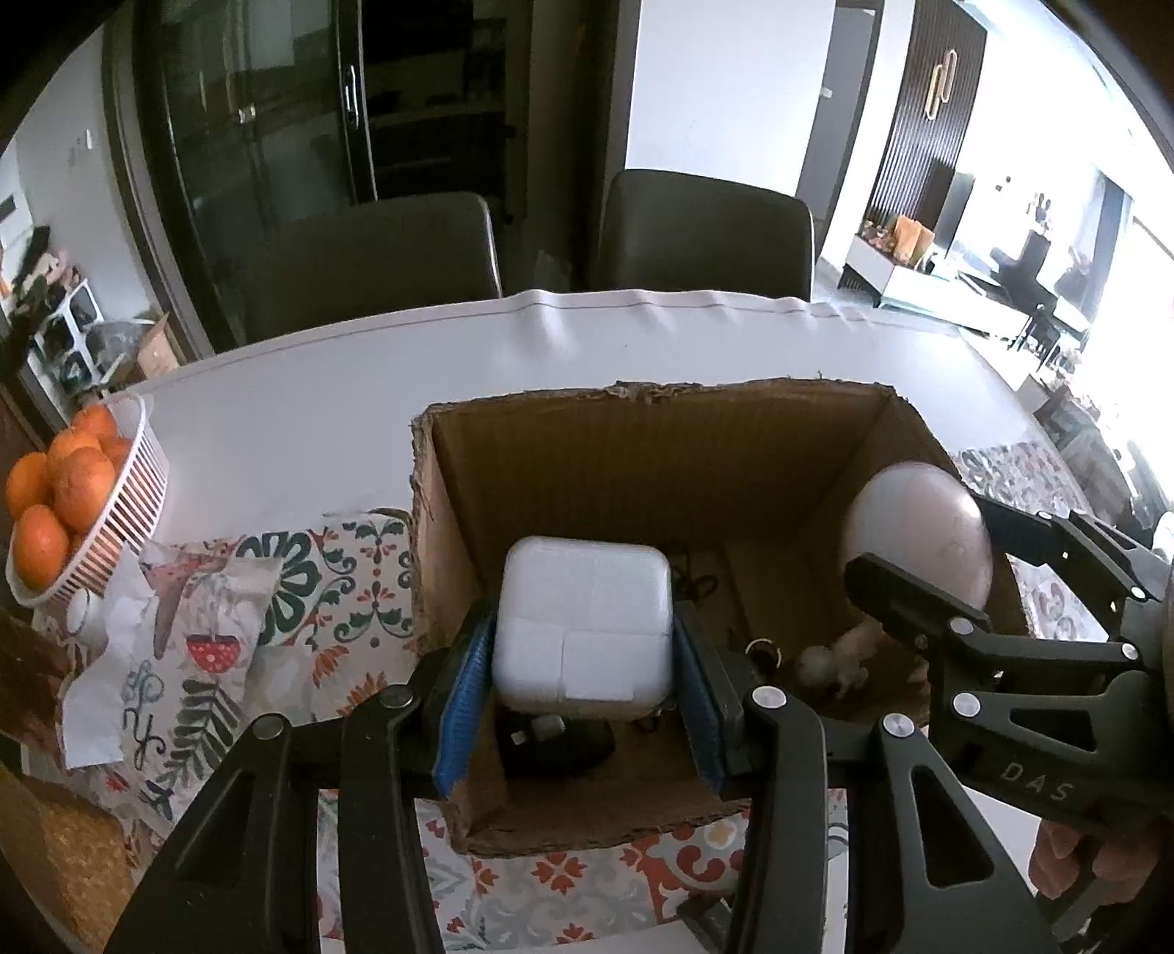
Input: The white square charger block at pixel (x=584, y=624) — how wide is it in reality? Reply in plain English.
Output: The white square charger block at pixel (x=584, y=624): about 4 centimetres.
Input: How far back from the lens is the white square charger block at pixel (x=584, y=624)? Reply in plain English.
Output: Roughly 10 centimetres.
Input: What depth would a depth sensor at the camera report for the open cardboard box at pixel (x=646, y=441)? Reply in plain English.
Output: Looks like 19 centimetres.
